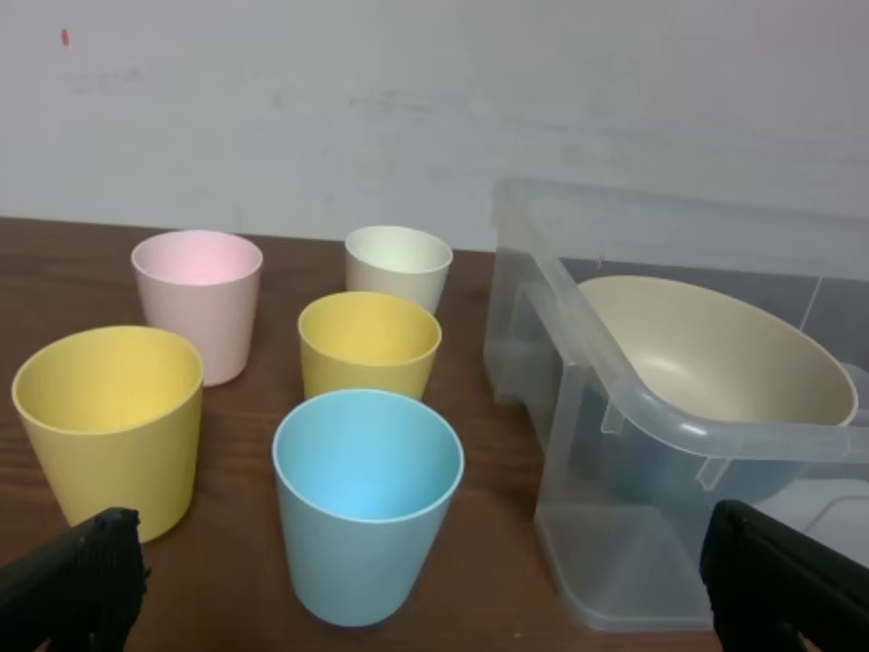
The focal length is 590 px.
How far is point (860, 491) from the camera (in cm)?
21.0
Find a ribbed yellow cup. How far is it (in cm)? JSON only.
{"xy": [107, 388], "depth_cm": 29.2}
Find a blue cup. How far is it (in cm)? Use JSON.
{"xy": [368, 451], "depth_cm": 27.6}
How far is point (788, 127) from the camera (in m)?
0.599
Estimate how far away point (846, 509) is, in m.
0.219
